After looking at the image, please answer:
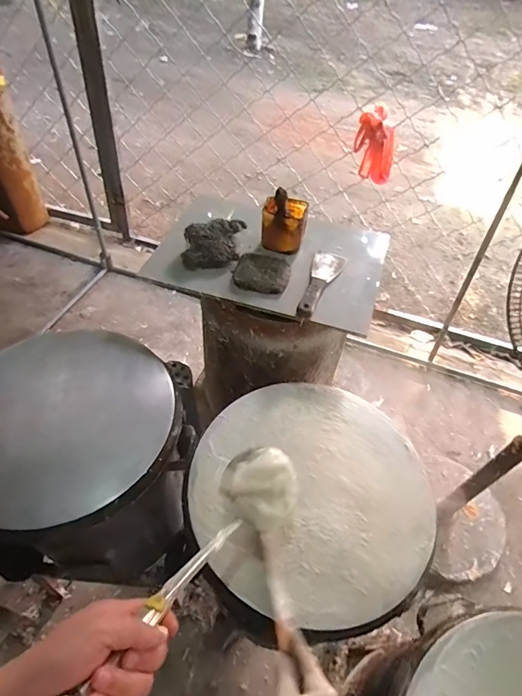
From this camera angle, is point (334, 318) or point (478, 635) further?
point (334, 318)

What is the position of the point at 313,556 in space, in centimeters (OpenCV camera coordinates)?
(7.7, 30.4, 60.4)

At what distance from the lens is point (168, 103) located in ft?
6.646

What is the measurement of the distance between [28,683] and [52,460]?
43.9cm

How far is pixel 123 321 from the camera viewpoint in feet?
6.655

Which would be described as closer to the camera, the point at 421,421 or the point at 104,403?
the point at 104,403

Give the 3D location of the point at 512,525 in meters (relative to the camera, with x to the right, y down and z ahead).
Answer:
(0.916, 0.647, 1.507)

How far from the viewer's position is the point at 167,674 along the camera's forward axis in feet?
3.673

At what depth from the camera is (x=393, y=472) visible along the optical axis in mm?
690

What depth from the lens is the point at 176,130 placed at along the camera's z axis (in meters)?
2.122

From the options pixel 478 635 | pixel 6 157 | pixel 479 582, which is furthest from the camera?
pixel 6 157

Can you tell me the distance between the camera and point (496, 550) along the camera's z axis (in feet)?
4.569

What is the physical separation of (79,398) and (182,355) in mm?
1167

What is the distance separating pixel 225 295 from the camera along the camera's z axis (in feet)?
2.740

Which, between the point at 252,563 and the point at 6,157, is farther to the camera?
the point at 6,157

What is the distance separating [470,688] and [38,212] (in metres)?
2.793

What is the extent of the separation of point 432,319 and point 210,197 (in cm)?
143.2

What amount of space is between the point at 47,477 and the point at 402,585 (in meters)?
0.559

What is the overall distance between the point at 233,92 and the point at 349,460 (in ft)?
6.213

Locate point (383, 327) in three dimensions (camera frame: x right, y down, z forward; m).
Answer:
(0.638, -0.109, 2.165)

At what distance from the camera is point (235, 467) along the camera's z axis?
537mm

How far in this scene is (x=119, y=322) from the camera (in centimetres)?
202.3

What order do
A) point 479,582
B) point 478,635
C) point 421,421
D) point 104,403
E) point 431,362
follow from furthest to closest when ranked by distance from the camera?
point 431,362, point 421,421, point 479,582, point 104,403, point 478,635
